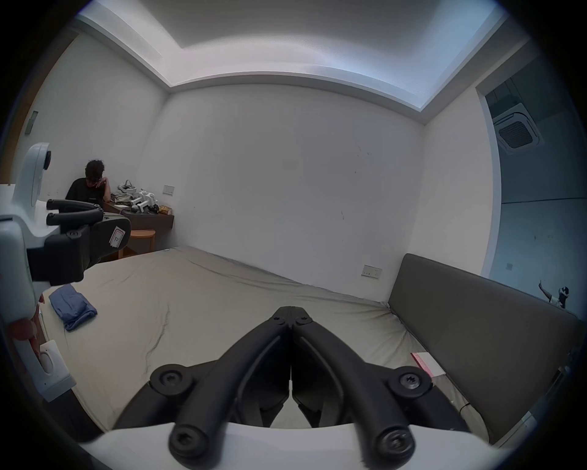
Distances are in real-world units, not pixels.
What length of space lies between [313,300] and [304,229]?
22.95 inches

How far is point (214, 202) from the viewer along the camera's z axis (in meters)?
1.50

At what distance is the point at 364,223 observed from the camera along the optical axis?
138.3 centimetres

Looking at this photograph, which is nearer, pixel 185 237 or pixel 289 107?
pixel 289 107

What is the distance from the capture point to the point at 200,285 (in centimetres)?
92.3

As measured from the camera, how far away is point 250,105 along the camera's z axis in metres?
1.41

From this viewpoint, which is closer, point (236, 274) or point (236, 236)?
point (236, 274)

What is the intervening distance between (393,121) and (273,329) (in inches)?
77.15

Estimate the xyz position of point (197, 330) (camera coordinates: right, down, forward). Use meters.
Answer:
(-0.385, 0.384, 0.560)

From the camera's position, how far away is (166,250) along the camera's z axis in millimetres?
1231

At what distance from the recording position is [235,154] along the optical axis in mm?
1457

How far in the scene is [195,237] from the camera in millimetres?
1546

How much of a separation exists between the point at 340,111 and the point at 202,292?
1836mm

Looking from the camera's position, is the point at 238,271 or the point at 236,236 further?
the point at 236,236

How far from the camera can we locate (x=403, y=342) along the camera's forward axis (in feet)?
2.52

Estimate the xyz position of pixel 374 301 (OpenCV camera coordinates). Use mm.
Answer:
(739, 602, 1401)

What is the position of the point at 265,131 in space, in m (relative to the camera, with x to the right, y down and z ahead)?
(-0.262, -0.962, 1.418)

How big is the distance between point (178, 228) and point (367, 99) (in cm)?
234.5

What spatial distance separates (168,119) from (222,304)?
7.648 feet

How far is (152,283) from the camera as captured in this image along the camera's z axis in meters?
0.72

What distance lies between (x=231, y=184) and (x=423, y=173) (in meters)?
1.82
